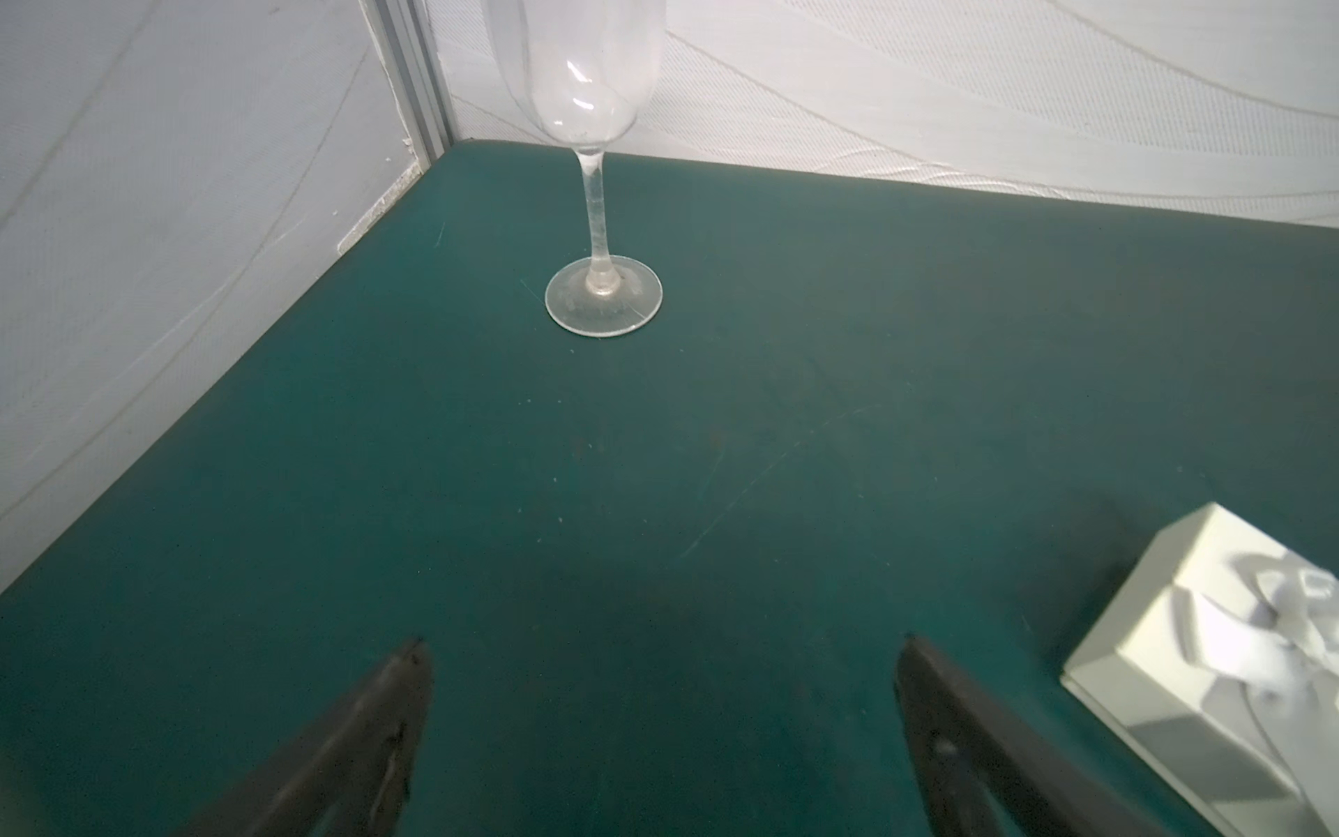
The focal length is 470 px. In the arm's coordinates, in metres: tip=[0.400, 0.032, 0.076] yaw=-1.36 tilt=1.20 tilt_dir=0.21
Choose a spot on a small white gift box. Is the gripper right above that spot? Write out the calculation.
Small white gift box: pixel (1201, 667)
Spot straight below the gripper: (663, 732)
Error right in the image ≈ 0.148 m
Error up in the image ≈ 0.010 m
Image right, in the arm's axes = (cos(yaw), sin(yaw)) = (cos(-1.36), sin(-1.36)) = (0.209, -0.978)
Image up, in the arm's axes = (-sin(yaw), cos(yaw)) = (0.978, 0.209)
Move = error right × image right + error up × image up = 0.148 × (0.209, -0.978) + 0.010 × (0.978, 0.209) = (0.041, -0.143) m
New position = tip + move = (0.400, 0.032) + (0.041, -0.143) = (0.441, -0.111) m
Length of the move = √(0.041² + (-0.143)²) = 0.149 m
Lined up (within 0.02 m)? 0.149 ≥ 0.02, so no
